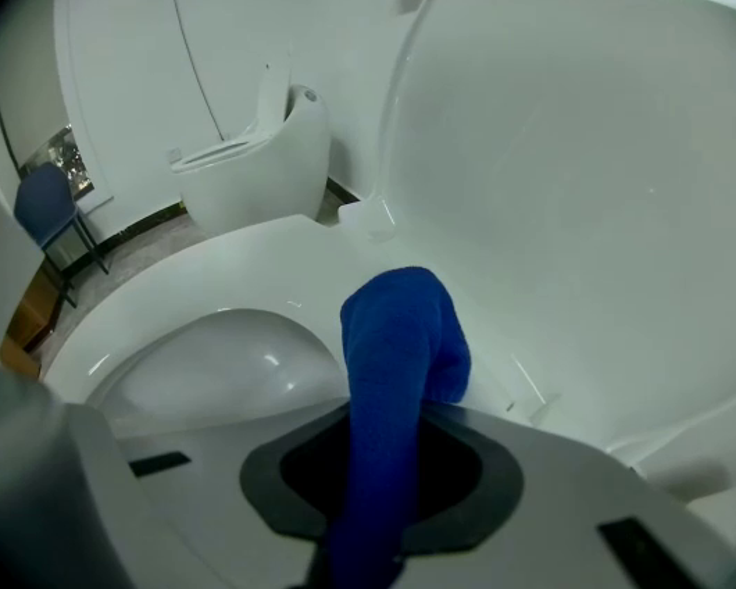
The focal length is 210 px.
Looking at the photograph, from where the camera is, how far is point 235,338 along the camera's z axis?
0.627 ft

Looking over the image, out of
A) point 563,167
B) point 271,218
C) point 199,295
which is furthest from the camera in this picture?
point 271,218

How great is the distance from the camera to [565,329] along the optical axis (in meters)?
0.09

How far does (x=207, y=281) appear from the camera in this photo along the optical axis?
0.609ft

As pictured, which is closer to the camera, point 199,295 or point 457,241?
point 457,241

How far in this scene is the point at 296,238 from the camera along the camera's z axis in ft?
0.64

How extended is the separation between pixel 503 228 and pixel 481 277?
0.04 meters

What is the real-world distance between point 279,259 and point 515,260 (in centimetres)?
19.6

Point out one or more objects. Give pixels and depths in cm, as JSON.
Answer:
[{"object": "soft cloth", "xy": [403, 357], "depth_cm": 8.1}]

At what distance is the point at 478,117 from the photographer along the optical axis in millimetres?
113

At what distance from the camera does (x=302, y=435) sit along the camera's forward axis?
65mm

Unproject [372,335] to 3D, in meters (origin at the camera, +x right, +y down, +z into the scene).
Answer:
(0.002, 0.017, 0.087)

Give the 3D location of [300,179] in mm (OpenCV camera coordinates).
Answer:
(-280, -466, 782)

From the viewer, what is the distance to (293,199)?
82.6cm

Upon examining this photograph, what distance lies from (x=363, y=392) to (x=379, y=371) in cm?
1.1

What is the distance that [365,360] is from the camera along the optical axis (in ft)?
0.27

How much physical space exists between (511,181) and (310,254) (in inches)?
6.66

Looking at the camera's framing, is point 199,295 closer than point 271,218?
Yes
